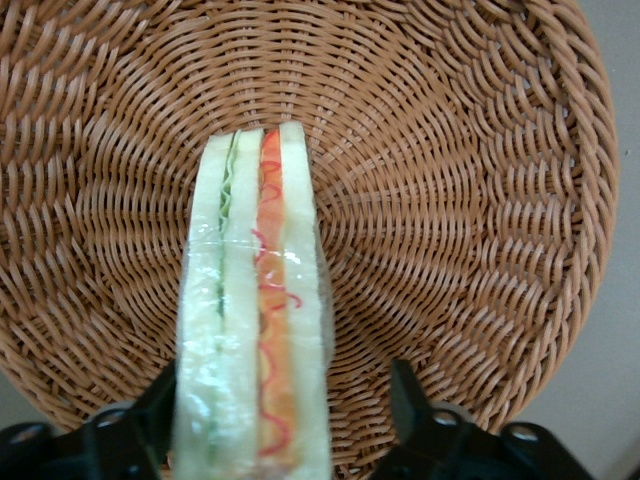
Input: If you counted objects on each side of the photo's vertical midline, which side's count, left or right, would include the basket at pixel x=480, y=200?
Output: right
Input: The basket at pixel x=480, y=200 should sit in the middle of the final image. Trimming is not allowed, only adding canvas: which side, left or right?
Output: right
